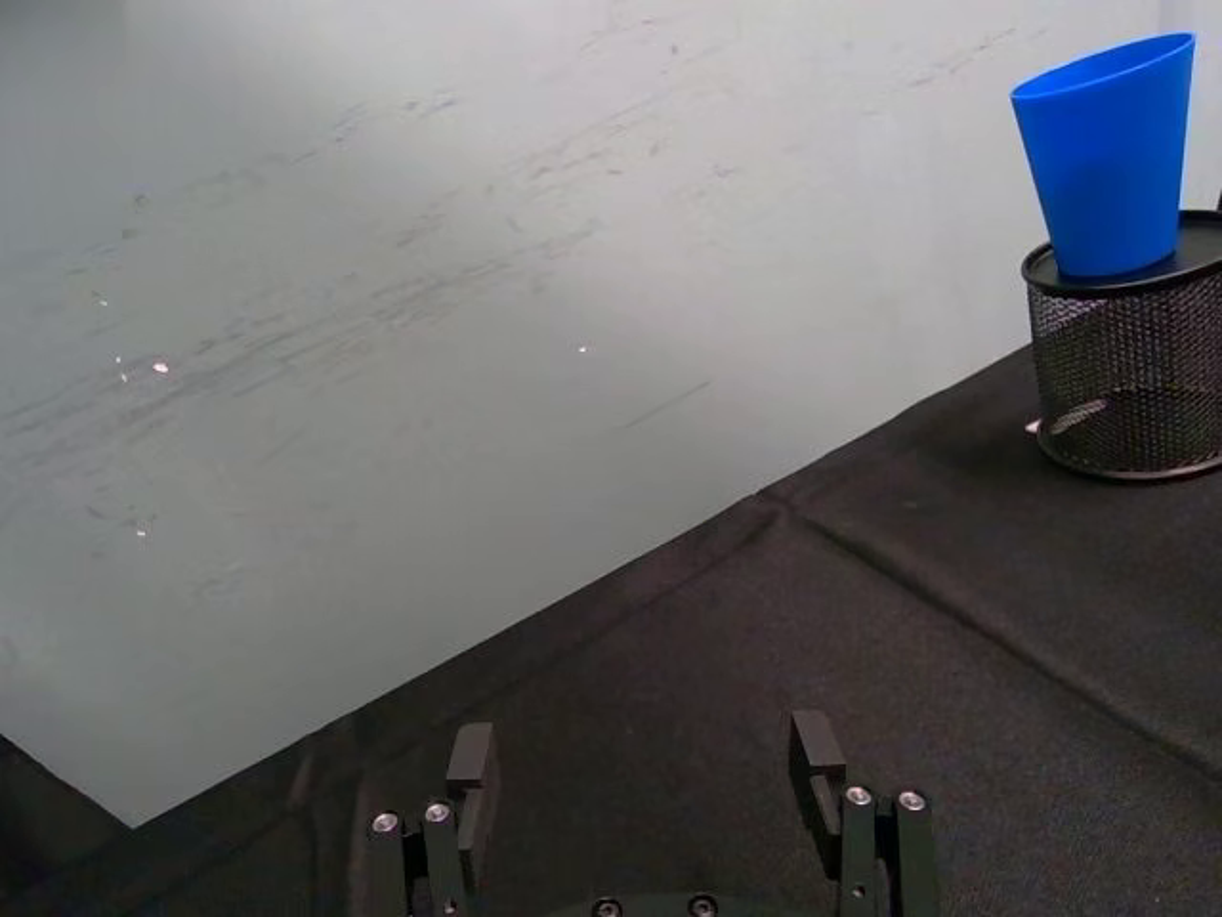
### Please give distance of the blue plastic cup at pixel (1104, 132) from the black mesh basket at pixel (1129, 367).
approx 99 millimeters

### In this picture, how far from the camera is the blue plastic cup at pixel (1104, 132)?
Estimated at 290 millimeters.

